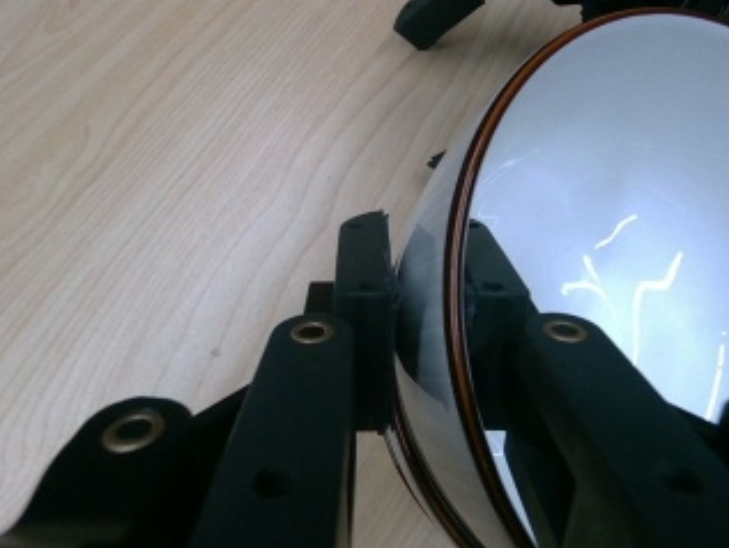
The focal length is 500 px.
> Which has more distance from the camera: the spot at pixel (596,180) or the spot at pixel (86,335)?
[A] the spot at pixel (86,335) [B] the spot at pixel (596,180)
[A]
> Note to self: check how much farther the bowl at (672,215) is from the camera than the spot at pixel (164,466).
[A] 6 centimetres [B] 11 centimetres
[B]
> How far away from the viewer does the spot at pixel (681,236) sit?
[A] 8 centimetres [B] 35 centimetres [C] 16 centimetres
[C]
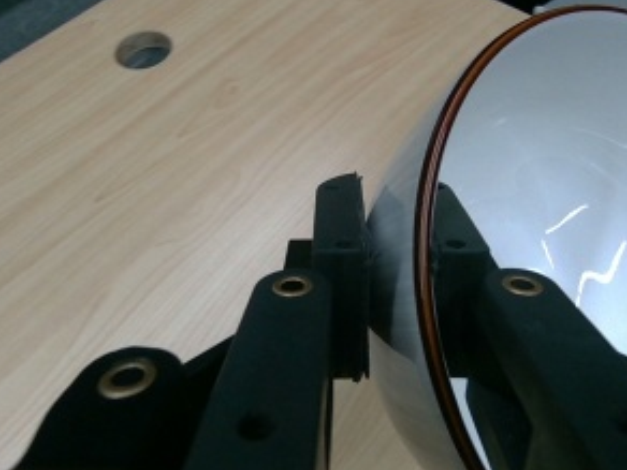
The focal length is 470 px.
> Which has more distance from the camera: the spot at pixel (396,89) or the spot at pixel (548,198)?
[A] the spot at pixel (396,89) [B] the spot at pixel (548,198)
[A]
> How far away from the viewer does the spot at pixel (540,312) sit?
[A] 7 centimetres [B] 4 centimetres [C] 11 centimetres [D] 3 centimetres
[A]
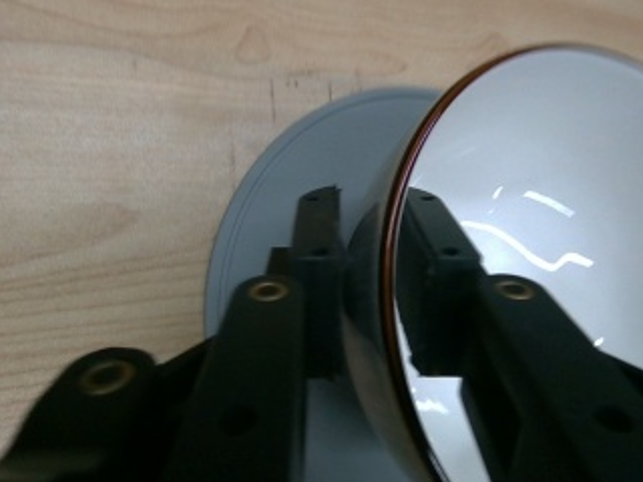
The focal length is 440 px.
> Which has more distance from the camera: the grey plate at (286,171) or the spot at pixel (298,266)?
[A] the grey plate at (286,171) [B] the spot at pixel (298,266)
[A]
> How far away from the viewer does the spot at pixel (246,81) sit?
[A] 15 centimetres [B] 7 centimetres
[A]
